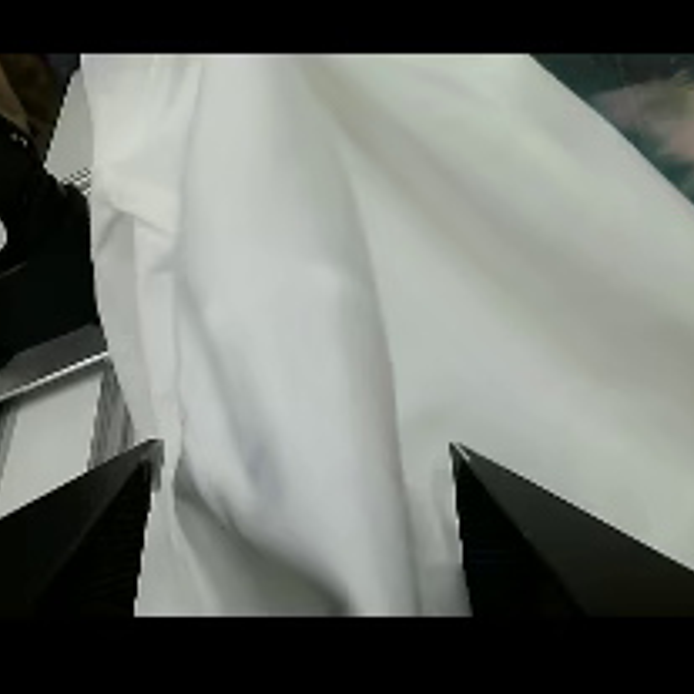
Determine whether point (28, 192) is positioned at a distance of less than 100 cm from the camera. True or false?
true
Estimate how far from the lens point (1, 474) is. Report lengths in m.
approximately 0.557 m
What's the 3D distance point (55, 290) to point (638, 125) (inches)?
approximately 16.6 in
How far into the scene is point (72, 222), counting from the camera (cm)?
approximately 57.6 cm
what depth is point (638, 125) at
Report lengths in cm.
approximately 50.9 cm
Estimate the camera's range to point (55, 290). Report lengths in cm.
approximately 57.4 cm
